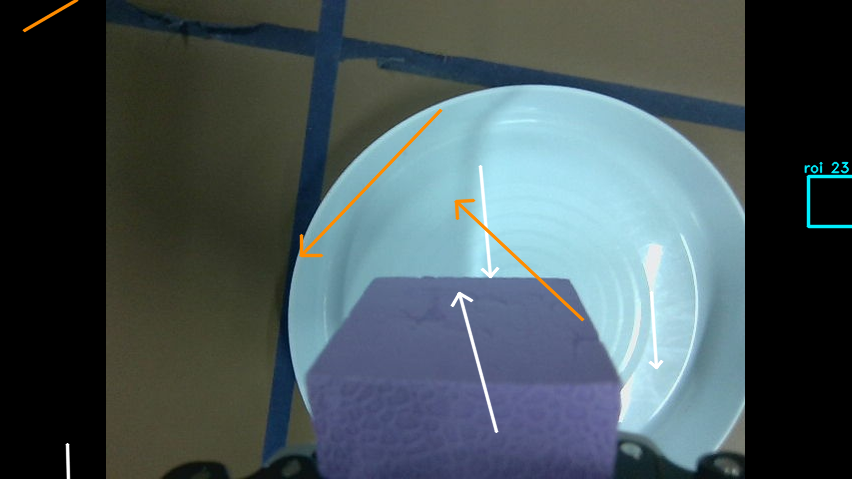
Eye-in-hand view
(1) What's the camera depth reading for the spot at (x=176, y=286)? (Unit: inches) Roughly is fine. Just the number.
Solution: 8
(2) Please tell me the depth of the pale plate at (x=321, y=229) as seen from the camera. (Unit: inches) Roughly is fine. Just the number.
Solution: 8
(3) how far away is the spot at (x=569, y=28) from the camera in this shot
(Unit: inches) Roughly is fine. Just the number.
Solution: 8
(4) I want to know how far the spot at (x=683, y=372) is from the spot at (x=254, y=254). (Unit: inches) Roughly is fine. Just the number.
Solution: 8
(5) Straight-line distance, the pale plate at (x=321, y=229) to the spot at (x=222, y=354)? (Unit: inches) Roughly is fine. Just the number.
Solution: 3
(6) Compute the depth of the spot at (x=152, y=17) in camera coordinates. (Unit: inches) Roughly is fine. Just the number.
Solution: 8
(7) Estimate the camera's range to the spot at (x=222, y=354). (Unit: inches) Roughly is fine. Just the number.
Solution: 8
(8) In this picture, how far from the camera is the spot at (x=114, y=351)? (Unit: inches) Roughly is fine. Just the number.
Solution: 8
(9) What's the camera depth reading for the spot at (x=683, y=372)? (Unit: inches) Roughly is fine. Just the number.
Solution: 8
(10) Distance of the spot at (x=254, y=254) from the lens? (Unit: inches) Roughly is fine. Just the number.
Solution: 8
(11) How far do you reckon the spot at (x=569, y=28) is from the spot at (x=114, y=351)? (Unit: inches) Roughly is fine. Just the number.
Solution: 10
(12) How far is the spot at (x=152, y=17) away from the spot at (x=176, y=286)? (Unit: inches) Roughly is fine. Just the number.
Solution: 5
